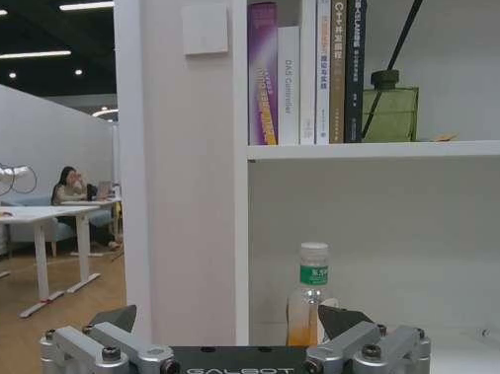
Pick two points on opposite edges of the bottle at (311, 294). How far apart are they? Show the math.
True size: about 4.6 cm
Edges: (294, 291), (326, 298)
Size in the image = sqrt((326 - 294)^2 + (298 - 291)^2) = 33 px
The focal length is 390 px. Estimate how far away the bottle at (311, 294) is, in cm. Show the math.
Depth = focal length * true size / size in the image = 390 * 4.6 / 33 = 54.4 cm
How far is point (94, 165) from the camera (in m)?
6.86
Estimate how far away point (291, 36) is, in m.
0.55
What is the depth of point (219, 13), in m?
0.73
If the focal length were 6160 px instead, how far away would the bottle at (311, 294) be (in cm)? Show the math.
Depth = focal length * true size / size in the image = 6160 * 4.6 / 33 = 858.7 cm
